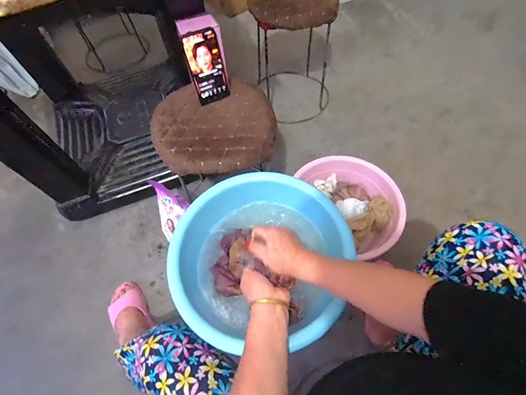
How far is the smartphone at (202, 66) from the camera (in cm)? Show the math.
Edges: (196, 30), (216, 101)
Actual span across the line of sight ~ 16.8 cm
Apparent span = sqrt((216 - 196)**2 + (101 - 30)**2) = 74 px
Focal length ~ 290 px
Distance = focal length * actual span / apparent span = 290 * 16.8 / 74 = 65.8 cm
